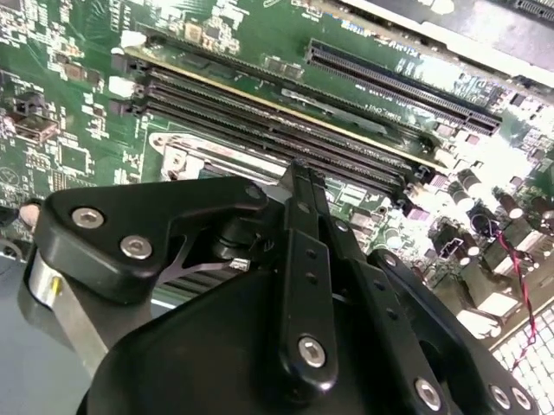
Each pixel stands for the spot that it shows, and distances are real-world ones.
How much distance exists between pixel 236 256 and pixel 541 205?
0.16 m

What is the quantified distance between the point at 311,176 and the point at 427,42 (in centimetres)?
7.4

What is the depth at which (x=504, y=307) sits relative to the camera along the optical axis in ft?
0.59

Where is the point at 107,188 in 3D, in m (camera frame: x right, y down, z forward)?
(-0.040, -0.004, 0.082)

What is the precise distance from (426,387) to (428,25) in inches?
3.07

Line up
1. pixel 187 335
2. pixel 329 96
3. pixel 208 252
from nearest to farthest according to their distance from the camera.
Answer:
1. pixel 187 335
2. pixel 208 252
3. pixel 329 96

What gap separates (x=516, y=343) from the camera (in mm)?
178

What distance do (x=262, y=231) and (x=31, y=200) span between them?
0.18 metres

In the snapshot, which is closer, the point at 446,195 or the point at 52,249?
the point at 52,249

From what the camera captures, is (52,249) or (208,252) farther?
(208,252)

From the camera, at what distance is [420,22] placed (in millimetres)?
78

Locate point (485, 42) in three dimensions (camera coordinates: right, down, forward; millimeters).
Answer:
(49, -38, 79)

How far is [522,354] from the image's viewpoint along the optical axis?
166mm

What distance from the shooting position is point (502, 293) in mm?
178

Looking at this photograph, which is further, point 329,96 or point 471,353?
point 329,96

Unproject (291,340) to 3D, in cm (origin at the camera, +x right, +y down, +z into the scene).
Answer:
(0.3, 2.4, 6.2)

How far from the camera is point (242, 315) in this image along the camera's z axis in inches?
2.86

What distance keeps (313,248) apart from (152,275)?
42 mm

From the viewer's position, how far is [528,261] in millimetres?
179

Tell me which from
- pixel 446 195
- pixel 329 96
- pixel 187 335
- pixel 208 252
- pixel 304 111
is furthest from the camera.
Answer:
pixel 446 195

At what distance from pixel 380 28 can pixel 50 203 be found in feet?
0.27

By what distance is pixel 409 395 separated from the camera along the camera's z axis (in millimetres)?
62

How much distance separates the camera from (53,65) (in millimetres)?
163
